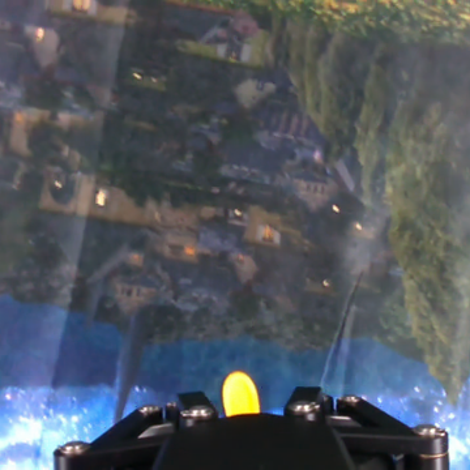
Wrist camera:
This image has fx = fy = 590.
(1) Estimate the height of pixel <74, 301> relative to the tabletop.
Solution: 0.0cm
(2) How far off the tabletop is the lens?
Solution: 29.7cm
